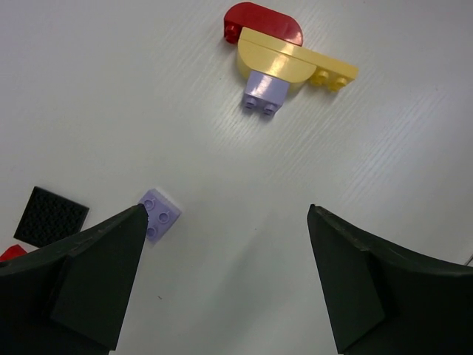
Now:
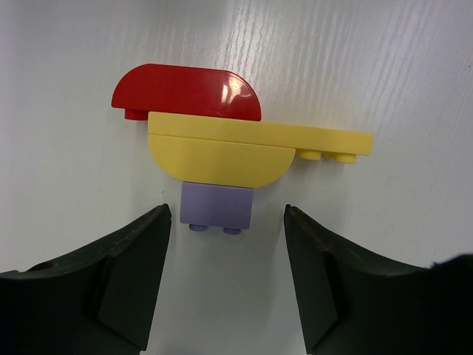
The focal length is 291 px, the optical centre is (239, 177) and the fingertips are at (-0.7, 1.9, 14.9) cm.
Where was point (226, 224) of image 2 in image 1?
[269, 99]
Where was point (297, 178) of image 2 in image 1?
[307, 96]
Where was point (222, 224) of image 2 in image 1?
[267, 99]
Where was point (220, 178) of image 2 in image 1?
[273, 72]
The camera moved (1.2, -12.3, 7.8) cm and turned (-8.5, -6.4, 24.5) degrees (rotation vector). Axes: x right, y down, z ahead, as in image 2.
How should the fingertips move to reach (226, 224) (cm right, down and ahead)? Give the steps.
Same point in image 1: (269, 99)
Lens distortion: small
Corrected for the turn = (269, 99) rotated by (8.5, 6.4, -24.5) degrees = (257, 37)
Disparity in y = 37 - 224 = -187 px
Pixels from centre = 37 - 177 = -140 px
Depth = (focal length × move down - pixels from centre × move ahead) / disparity = (291 × (-12.3) - (-140) × 7.8) / (-187) = (-3579.3 - (-1092)) / (-187) = -2487.3 / (-187) = 13.3 cm
Right of the camera = (x - centre x) × depth / focal length = (226 - 239) × 13.3 / 291 = -0.6 cm
Down from the camera = (y - centre y) × depth / focal length = (224 - 177) × 13.3 / 291 = 2.1 cm
From the fingertips = (right, down, depth) - fingertips = (-0.6, 2.1, 13.3) - (-0.7, 1.9, 14.9) = (0.1, 0.2, -1.6) cm
Between the fingers? maybe
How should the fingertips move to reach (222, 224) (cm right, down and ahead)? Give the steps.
Same point in image 1: (267, 99)
Lens distortion: small
Corrected for the turn = (267, 99) rotated by (8.5, 6.4, -24.5) degrees = (255, 38)
Disparity in y = 38 - 224 = -186 px
Pixels from centre = 38 - 177 = -139 px
Depth = (focal length × move down - pixels from centre × move ahead) / disparity = (291 × (-12.3) - (-139) × 7.8) / (-186) = (-3579.3 - (-1084.2)) / (-186) = -2495.1 / (-186) = 13.4 cm
Right of the camera = (x - centre x) × depth / focal length = (222 - 239) × 13.4 / 291 = -0.8 cm
Down from the camera = (y - centre y) × depth / focal length = (224 - 177) × 13.4 / 291 = 2.2 cm
From the fingertips = (right, down, depth) - fingertips = (-0.8, 2.2, 13.4) - (-0.7, 1.9, 14.9) = (-0.1, 0.3, -1.5) cm
Between the fingers? yes
